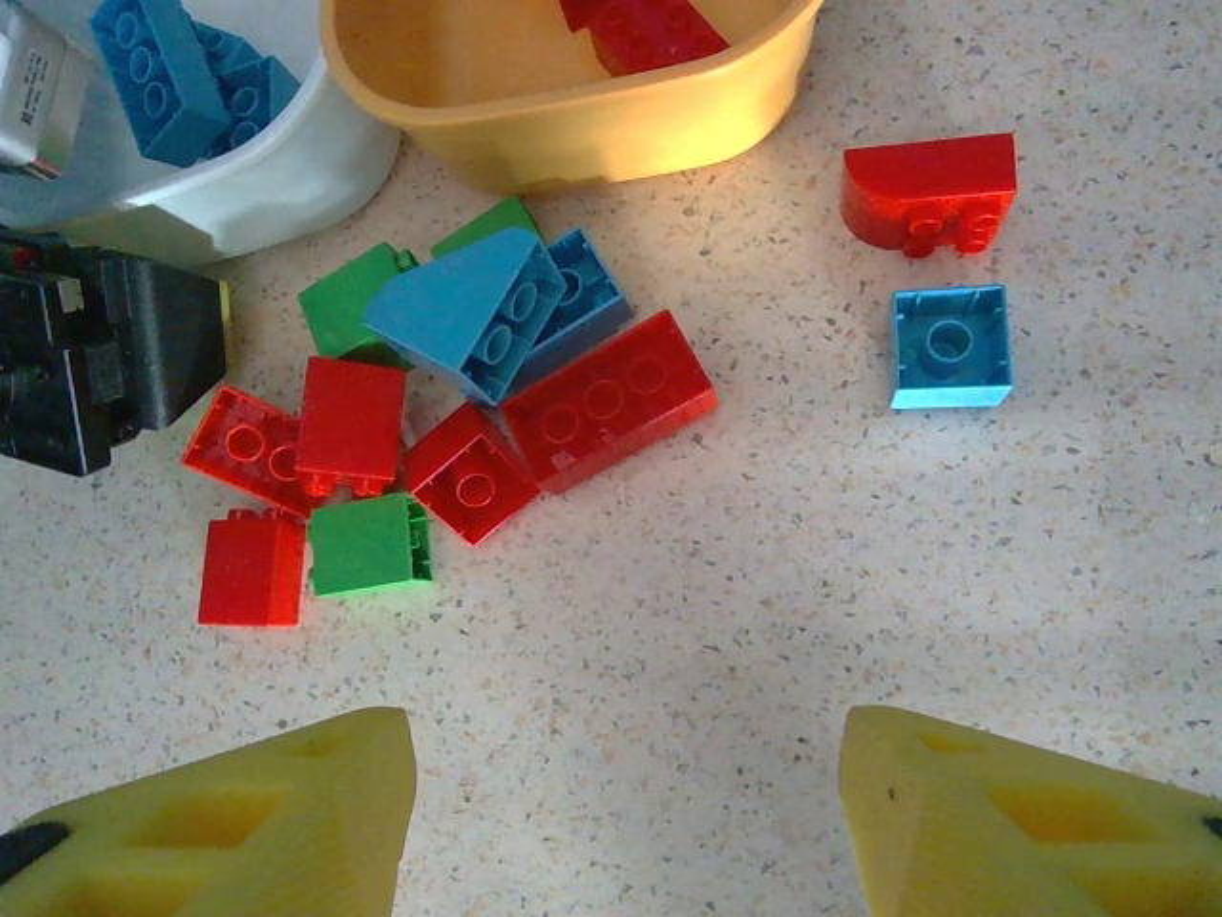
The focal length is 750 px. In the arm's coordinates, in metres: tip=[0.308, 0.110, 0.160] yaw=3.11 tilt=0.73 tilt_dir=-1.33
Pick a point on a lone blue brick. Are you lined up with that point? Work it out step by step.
Lone blue brick: pixel (951, 346)
Spot straight below the gripper: (736, 685)
Gap right in the image ≈ 0.072 m
Gap up in the image ≈ 0.100 m
Image right, in the arm's axes = (cos(yaw), sin(yaw)) = (cos(3.11), sin(3.11)) = (-1.000, 0.032)
Image up, in the arm's axes = (-sin(yaw), cos(yaw)) = (-0.032, -1.000)
Move = gap right × image right + gap up × image up = 0.072 × (-1.000, 0.032) + 0.100 × (-0.032, -1.000) = (-0.075, -0.098) m
Target = tip + move = (0.308, 0.110) + (-0.075, -0.098) = (0.233, 0.012) m
Length of the move = √((-0.075)² + (-0.098)²) = 0.123 m
Lined up (within 0.02 m)? 0.123 ≥ 0.02, so no
